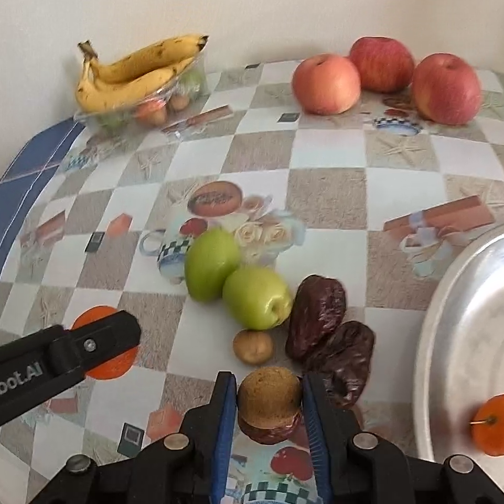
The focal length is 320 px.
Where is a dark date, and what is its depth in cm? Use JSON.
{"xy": [270, 431], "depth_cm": 13.2}
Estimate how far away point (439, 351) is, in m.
0.165
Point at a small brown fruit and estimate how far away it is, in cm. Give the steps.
Position in the image: (268, 397)
Edges: (263, 428), (275, 366)
Apparent size = √((275 − 263)² + (428 − 366)²) = 63 px
Actual size ≈ 2.6 cm
Depth = focal length × actual size / apparent size = 320 × 2.6 / 63 = 13.2 cm
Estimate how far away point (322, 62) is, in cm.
25.7
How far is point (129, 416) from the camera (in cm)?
21.2
